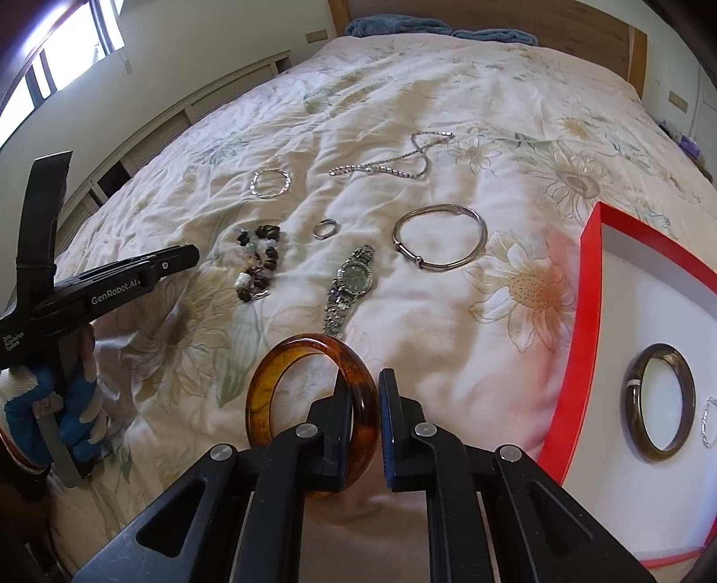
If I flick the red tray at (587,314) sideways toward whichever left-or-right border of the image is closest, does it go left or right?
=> right
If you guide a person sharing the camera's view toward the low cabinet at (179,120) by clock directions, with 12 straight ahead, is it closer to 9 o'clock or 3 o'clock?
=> 9 o'clock
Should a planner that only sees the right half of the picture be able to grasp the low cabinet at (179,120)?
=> no
